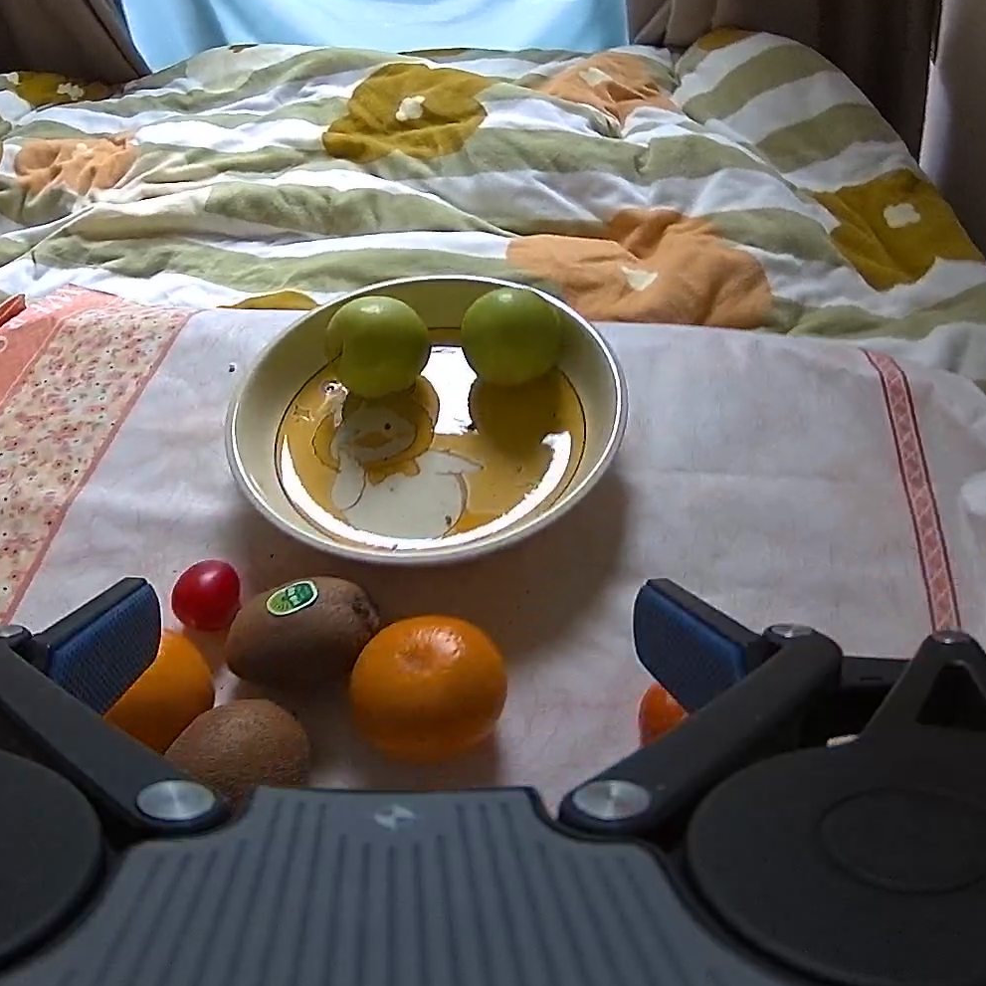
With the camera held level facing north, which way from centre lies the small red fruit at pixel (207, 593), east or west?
West.
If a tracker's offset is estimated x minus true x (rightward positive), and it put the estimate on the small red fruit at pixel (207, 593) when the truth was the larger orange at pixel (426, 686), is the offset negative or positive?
Negative.
